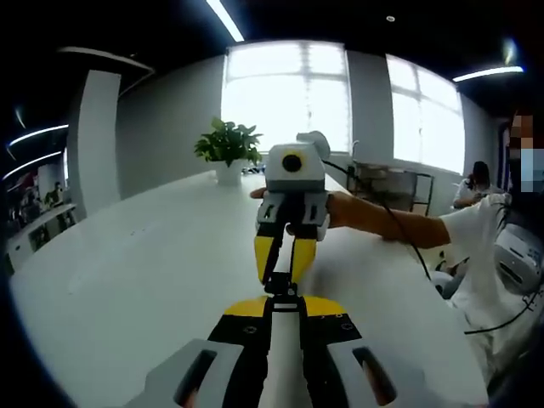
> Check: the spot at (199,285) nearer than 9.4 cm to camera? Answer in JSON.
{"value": false}
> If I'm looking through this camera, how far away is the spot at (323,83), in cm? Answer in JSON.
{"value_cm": 189}
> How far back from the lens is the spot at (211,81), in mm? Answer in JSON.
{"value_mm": 1893}
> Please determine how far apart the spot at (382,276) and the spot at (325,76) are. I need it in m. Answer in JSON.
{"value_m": 2.58}
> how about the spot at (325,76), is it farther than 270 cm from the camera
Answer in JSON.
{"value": false}
